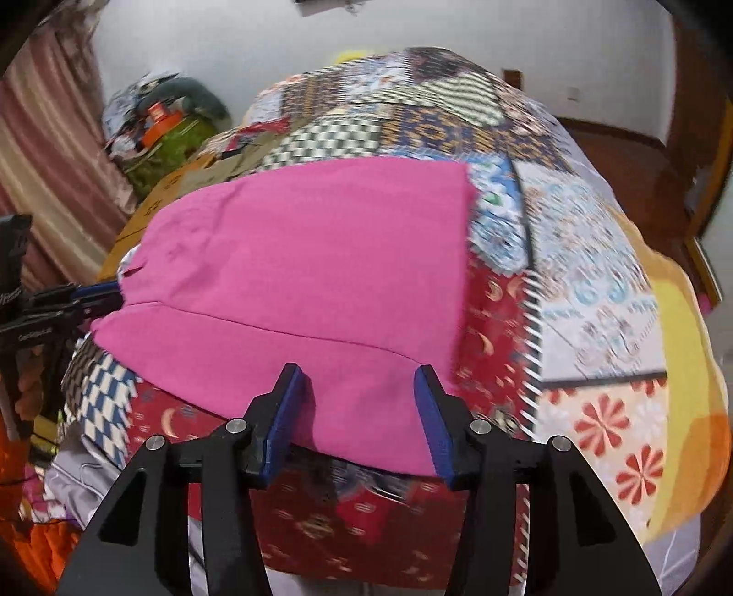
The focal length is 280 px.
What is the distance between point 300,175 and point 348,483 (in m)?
0.234

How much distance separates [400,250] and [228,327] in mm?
110

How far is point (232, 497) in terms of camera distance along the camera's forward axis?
0.159ft

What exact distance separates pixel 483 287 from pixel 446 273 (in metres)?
0.056

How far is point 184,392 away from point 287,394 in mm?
68

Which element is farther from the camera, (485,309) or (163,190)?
(163,190)

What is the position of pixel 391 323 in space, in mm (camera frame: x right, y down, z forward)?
(17, 10, 141)

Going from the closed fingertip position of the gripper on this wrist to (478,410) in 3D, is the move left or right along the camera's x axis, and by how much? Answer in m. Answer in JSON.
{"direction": "right", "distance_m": 0.069}

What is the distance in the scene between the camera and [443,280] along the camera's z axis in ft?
0.531

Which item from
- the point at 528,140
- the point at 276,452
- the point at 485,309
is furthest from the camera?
the point at 528,140

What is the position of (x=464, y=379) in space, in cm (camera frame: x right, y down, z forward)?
(6.3, 4.5, 15.5)

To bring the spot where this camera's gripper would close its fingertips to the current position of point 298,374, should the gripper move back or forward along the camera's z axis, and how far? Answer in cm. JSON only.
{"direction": "back", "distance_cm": 2.2}

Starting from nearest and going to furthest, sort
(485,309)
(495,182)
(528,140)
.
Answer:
(485,309), (495,182), (528,140)

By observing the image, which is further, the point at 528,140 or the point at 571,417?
the point at 528,140

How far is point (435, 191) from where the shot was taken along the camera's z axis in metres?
0.210

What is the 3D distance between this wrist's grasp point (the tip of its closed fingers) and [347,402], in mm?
19

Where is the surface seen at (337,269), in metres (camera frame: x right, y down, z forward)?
(-0.012, -0.020, 0.163)

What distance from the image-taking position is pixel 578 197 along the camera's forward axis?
0.207m

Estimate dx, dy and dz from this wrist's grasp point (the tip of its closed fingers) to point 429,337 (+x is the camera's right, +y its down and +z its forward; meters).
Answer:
(0.035, -0.020, 0.009)

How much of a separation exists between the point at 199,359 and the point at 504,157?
372 mm

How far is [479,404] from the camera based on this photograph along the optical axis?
5.91 inches

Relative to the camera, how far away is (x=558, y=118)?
1.095m

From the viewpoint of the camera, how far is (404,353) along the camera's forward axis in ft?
0.429

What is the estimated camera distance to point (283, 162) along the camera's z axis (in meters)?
0.372

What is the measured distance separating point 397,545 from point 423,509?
1.8 cm

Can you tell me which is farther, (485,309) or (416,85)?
(416,85)

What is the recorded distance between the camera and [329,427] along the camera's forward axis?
105mm
